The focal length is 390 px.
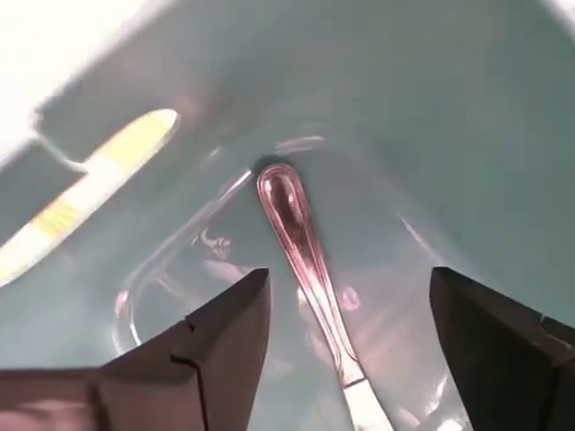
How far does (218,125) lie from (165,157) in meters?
0.027

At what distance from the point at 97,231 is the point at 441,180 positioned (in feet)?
0.516

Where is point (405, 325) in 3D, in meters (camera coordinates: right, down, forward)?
(0.058, 0.054, 0.186)

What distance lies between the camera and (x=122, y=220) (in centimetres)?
18.0

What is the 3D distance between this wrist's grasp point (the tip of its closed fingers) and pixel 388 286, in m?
0.082

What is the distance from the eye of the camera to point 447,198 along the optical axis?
0.569 ft

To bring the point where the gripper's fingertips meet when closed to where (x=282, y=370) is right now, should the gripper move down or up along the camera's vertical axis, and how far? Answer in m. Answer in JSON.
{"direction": "down", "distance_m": 0.056}

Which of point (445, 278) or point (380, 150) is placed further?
point (380, 150)

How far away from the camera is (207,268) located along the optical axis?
0.178 m

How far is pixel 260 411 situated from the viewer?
0.190m

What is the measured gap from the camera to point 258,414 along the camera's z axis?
0.191m

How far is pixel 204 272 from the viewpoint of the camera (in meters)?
0.178

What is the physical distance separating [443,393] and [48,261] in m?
0.200

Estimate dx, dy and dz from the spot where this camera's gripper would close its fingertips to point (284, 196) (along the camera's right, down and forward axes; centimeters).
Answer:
(-2.1, -2.7, 6.6)

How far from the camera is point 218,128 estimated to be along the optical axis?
0.175 m

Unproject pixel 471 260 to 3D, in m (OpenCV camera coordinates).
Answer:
(0.089, 0.022, 0.179)

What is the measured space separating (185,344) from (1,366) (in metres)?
0.163

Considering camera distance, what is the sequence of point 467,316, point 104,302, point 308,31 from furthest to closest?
1. point 104,302
2. point 308,31
3. point 467,316

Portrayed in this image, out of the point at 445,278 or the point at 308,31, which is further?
the point at 308,31

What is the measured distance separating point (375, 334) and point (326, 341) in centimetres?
2.4

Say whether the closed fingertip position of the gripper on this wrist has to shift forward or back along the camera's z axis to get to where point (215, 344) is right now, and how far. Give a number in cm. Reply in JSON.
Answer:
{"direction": "back", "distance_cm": 4.3}

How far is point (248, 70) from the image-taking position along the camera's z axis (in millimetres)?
168

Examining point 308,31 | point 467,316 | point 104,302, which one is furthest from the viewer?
point 104,302

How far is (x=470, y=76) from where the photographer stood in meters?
0.162

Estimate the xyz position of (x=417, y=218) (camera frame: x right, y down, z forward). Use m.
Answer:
(0.062, 0.001, 0.178)

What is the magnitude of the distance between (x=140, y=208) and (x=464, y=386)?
149mm
